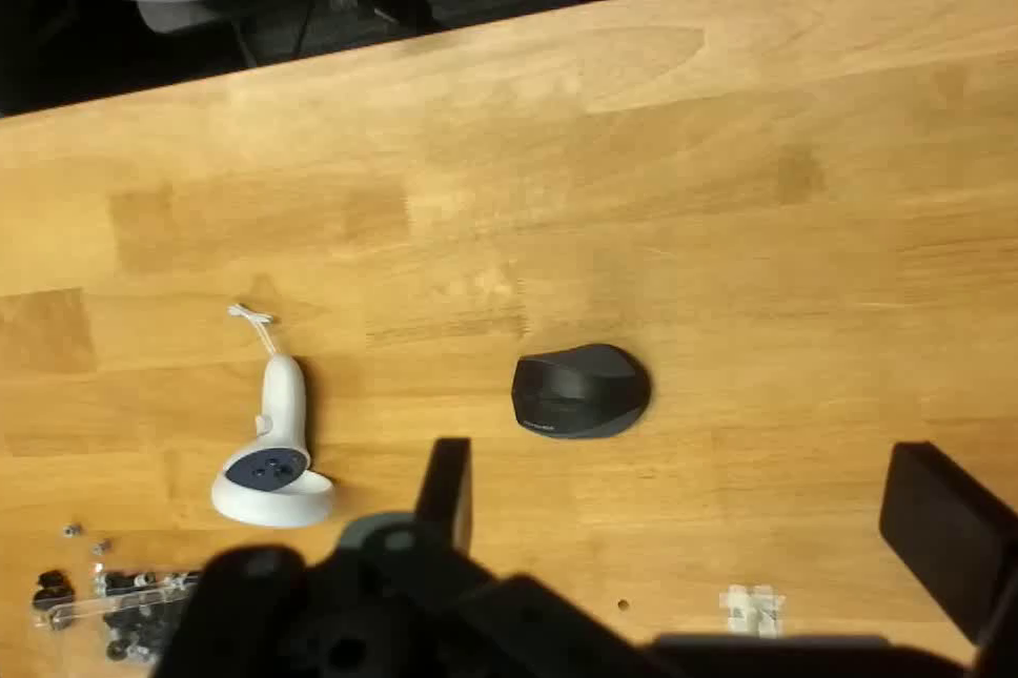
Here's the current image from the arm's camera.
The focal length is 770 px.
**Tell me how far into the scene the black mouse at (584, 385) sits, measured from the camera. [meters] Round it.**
approx. 0.55 meters

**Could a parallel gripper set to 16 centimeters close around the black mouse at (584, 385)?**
yes

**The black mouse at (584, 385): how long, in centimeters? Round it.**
approx. 10 centimeters

